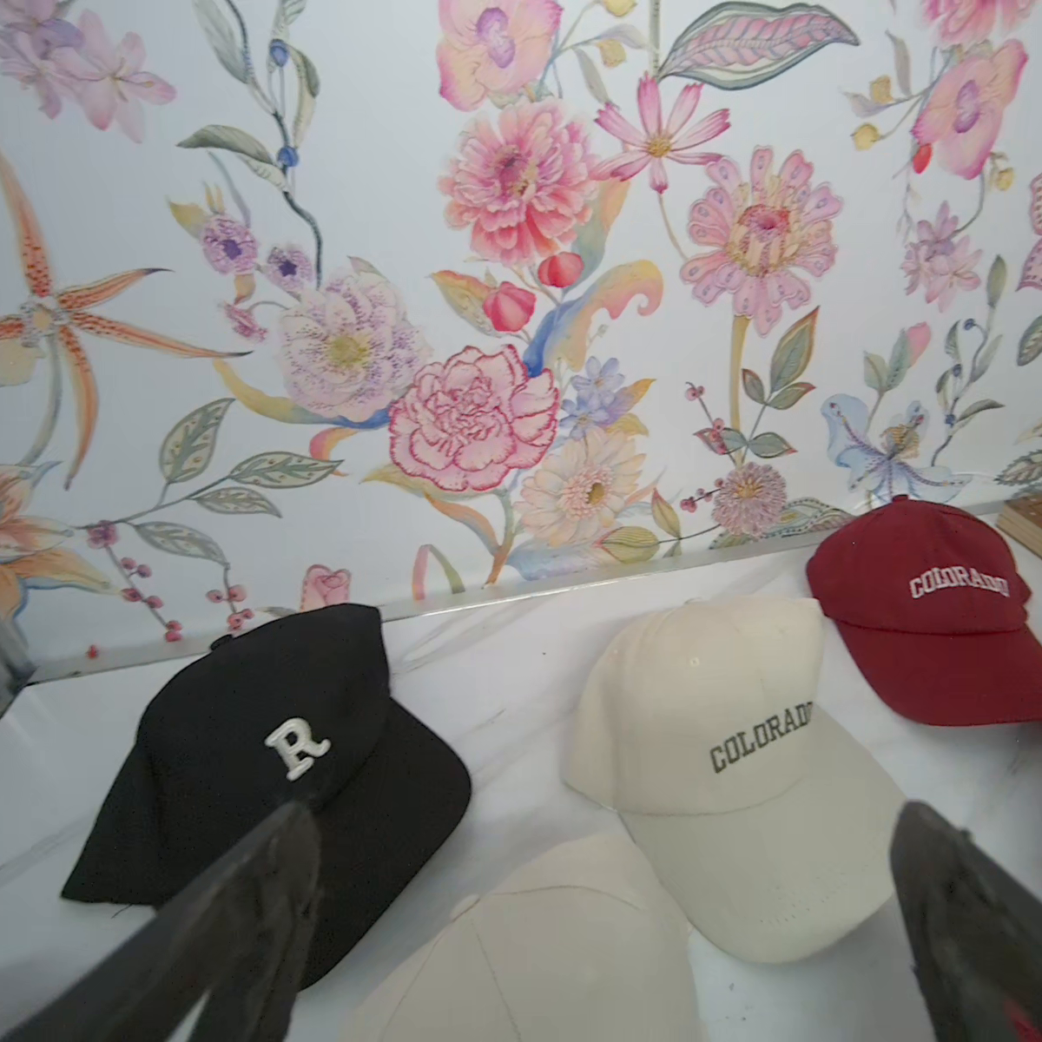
### If you were aiming the camera, would you swing it left or right to put the cream fabric cap located at column 756, row 805 dead centre?
right

### In the camera image, the maroon cap located at column 924, row 595 is present on which side of the back black cap located at column 276, row 722: left or right?
right

### Suppose someone at the camera is told the maroon cap located at column 924, row 595 is rightward of the cream fabric cap located at column 756, row 805. Were they told the truth?
yes

### The back black cap located at column 276, row 722 never gets reached by a sideways scan starting at the image centre if the scan goes which way, left or right?
right

